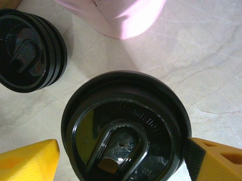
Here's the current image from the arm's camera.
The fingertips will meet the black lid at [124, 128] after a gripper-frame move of 0.2cm right, 1.4cm up and 0.1cm forward.
